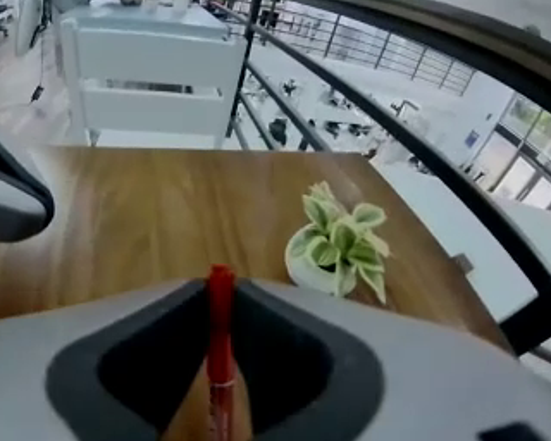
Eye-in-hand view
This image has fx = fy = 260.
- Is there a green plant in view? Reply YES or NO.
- YES
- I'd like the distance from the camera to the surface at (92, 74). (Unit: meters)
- roughly 0.358 metres
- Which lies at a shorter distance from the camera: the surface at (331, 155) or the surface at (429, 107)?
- the surface at (331, 155)
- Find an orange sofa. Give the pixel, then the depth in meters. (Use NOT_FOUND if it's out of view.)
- NOT_FOUND
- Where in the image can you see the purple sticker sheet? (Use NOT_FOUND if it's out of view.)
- NOT_FOUND
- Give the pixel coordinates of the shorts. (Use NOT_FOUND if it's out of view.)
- NOT_FOUND
